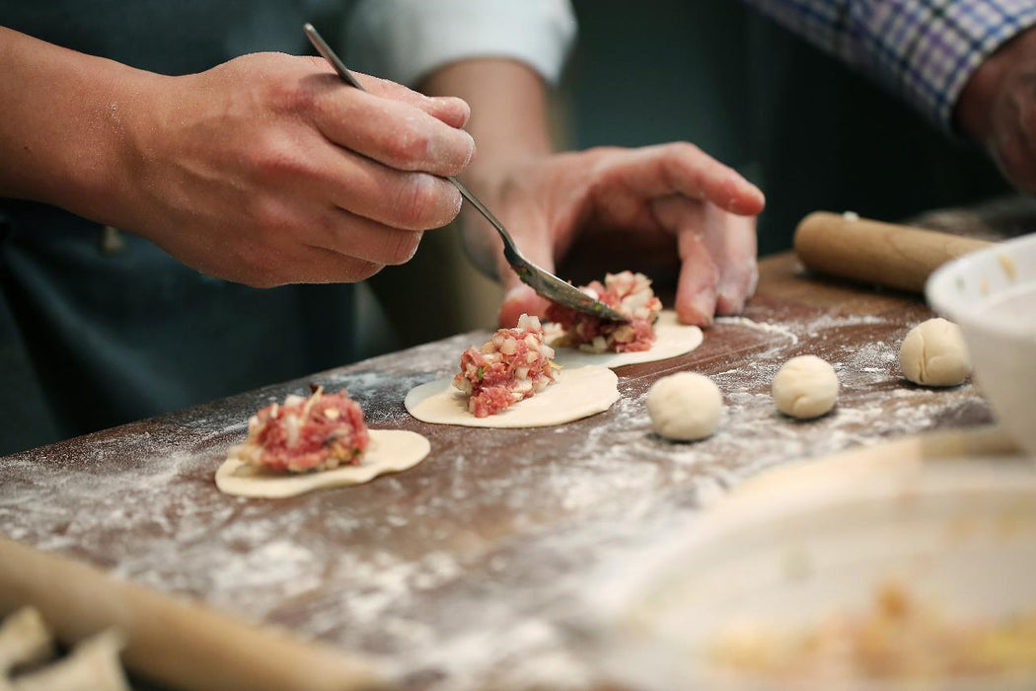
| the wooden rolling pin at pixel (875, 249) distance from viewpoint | 29.2 inches |
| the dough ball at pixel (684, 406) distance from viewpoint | 22.3 inches |
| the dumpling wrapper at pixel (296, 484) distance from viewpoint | 22.2 inches |
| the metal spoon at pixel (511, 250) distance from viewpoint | 25.9 inches |
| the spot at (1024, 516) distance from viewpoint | 18.3 inches |
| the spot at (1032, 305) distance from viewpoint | 20.8 inches |
